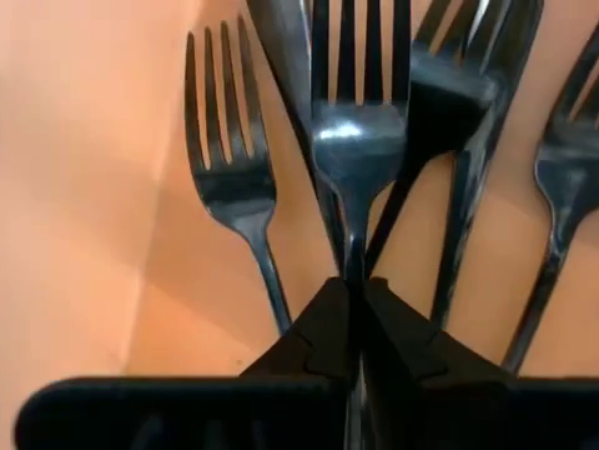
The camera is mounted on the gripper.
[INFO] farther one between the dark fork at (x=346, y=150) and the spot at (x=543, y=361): The spot at (x=543, y=361)
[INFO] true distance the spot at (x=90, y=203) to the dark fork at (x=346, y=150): 11.6 cm
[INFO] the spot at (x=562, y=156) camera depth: 11.3 cm
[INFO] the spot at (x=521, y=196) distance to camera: 12.1 cm
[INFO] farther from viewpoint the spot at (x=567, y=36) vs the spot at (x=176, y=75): The spot at (x=176, y=75)
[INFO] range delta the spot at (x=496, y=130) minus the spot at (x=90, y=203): -5.0 cm
